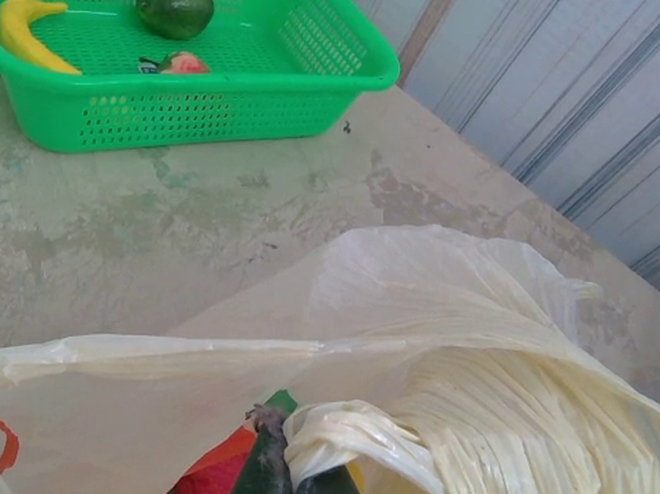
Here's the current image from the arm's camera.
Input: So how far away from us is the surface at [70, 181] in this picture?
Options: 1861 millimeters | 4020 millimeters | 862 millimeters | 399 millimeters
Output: 399 millimeters
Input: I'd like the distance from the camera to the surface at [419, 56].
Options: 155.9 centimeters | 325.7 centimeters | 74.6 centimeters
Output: 74.6 centimeters
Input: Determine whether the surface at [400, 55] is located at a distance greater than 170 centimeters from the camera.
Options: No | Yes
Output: No
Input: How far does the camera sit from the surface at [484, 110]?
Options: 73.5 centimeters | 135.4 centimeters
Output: 73.5 centimeters
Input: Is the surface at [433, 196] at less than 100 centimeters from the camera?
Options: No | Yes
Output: Yes
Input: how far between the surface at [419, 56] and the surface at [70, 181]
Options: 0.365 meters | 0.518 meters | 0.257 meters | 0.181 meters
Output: 0.518 meters
